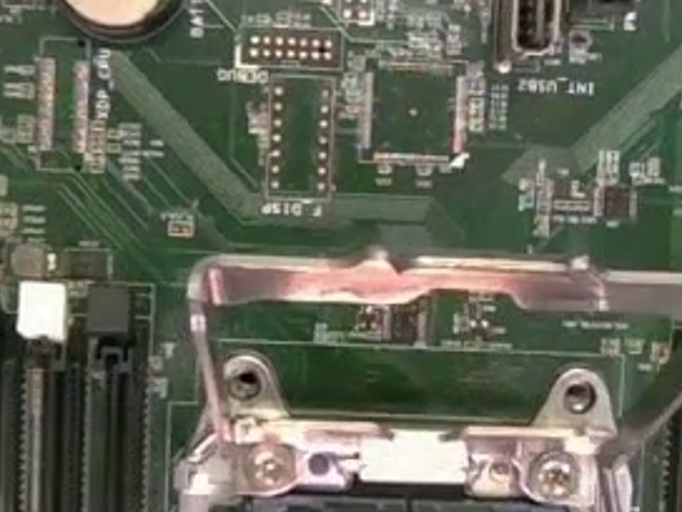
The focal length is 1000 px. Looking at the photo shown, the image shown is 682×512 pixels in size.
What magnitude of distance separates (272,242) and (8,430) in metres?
0.05

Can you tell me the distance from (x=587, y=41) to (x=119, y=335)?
9.1 centimetres

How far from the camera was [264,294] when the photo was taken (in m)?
0.17

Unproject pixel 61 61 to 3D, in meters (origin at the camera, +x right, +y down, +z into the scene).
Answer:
(-0.046, -0.032, 0.165)

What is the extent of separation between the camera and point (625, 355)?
16.9 centimetres

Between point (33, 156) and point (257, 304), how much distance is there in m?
0.04

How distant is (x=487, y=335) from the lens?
168mm

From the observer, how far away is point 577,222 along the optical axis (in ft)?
0.55

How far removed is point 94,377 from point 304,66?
62 millimetres

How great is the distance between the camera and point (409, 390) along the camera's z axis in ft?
0.55

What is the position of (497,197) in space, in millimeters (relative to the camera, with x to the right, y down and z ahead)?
(26, -10, 167)

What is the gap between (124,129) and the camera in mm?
165

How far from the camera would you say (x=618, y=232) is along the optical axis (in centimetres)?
16.8

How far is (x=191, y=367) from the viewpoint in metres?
0.17

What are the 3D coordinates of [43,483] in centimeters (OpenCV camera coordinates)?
(-5.0, 3.8, 16.5)

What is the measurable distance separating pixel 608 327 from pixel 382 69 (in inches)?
2.29

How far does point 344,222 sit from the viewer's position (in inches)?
6.57

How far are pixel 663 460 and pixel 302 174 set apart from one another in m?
0.08
